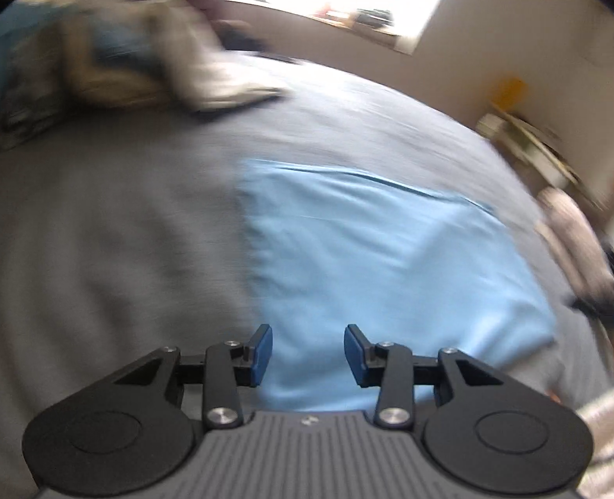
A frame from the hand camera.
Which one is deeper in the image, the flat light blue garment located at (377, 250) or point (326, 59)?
point (326, 59)
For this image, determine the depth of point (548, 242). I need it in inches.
22 inches
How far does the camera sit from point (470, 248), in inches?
15 inches
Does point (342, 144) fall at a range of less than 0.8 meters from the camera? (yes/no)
yes
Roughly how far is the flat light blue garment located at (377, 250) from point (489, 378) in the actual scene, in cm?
24 centimeters
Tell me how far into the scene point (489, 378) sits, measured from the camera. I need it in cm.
7 centimeters
